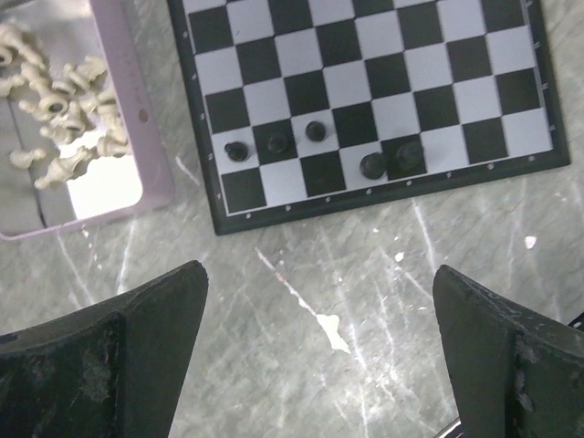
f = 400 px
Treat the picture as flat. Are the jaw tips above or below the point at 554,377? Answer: Above
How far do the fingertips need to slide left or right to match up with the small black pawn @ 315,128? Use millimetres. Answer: Left by 10mm
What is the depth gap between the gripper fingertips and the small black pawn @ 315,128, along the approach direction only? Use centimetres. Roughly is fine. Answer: 16cm
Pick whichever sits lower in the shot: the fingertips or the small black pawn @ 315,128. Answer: The fingertips
